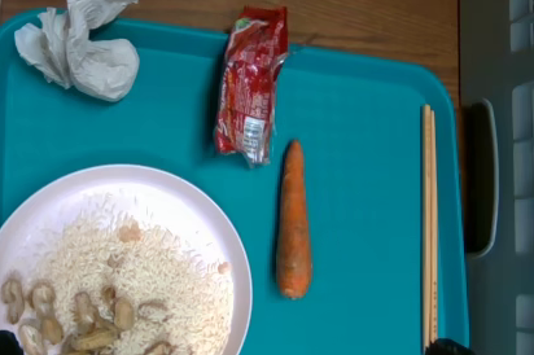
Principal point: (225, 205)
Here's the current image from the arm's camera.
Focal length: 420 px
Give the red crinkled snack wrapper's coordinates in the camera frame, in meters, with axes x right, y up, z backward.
(0.028, 0.132, -0.336)
